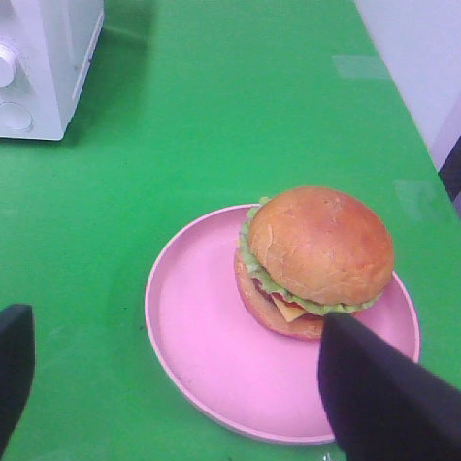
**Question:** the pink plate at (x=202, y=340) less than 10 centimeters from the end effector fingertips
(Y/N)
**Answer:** N.

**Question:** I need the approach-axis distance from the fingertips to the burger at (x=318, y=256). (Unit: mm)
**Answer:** 193

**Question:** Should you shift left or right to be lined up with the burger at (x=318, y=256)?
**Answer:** right

